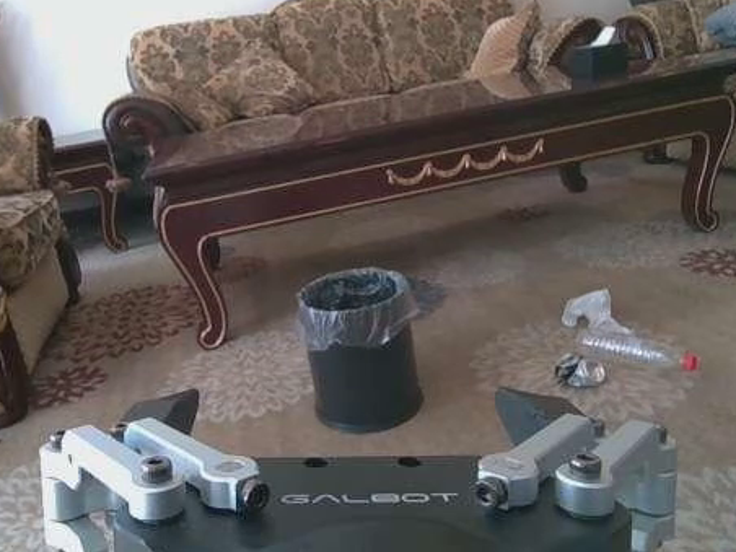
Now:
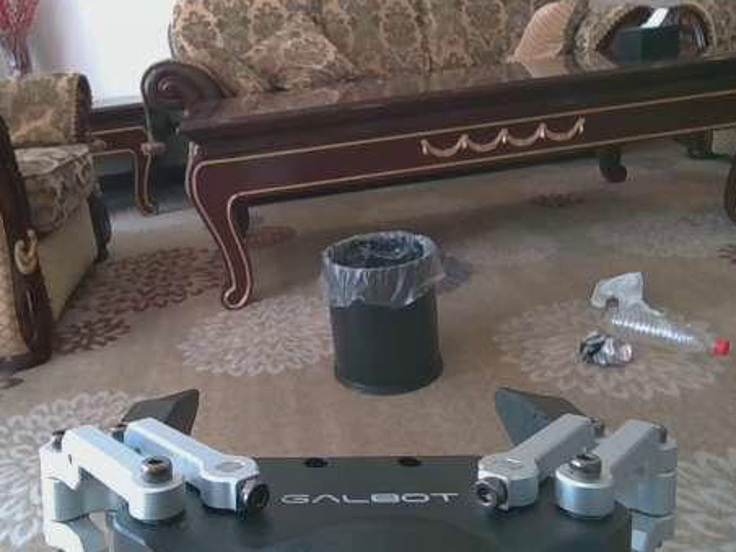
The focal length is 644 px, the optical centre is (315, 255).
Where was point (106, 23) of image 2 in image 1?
[63, 59]
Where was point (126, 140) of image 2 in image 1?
[90, 178]
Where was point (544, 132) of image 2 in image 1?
[506, 155]
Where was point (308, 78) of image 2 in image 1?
[270, 105]
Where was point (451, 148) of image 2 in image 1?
[416, 177]
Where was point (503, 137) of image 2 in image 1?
[466, 162]
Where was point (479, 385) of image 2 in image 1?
[459, 416]
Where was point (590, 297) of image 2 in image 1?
[561, 316]
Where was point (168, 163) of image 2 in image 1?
[134, 195]
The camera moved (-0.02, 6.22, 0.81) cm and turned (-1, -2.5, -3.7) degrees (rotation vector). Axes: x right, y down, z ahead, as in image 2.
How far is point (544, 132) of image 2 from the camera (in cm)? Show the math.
Same point in image 1: (506, 155)
Lens distortion: small
With the camera's turn undone = (506, 155) rotated by (1, 2.5, 3.7) degrees = (544, 156)
Parallax in y = 156 − 132 = 24 px
Pixels from centre = 156 − 255 = -99 px
Depth = (focal length × move down − pixels from centre × move ahead) / parallax = (644 × 6.22 − (-99) × 0.81) / 24 = (4005.68 − (-80.19)) / 24 = 4085.87 / 24 = 170.2 cm
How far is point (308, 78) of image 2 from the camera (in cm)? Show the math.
Same point in image 1: (270, 105)
Lens distortion: small
With the camera's turn undone = (270, 105) rotated by (1, 2.5, 3.7) degrees = (308, 92)
Parallax in y = 92 − 78 = 14 px
Pixels from centre = 92 − 255 = -163 px
Depth = (focal length × move down − pixels from centre × move ahead) / parallax = (644 × 6.22 − (-163) × 0.81) / 14 = (4005.68 − (-132.03)) / 14 = 4137.71 / 14 = 295.6 cm
